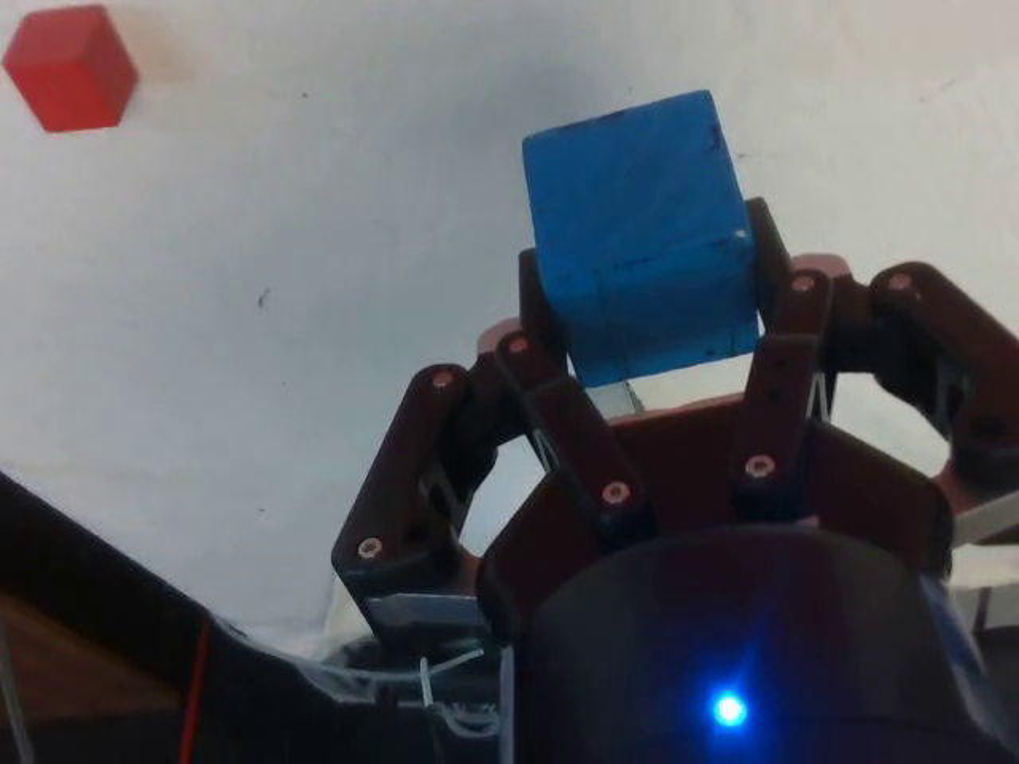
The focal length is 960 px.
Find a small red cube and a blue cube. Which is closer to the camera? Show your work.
Small red cube: at (69, 64), depth ≈ 31.6 cm
Blue cube: at (639, 214), depth ≈ 20.2 cm
Comparison: 20.2 < 31.6
Answer: blue cube
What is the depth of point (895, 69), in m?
0.354
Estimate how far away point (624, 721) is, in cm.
10.7
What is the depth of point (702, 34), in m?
0.341
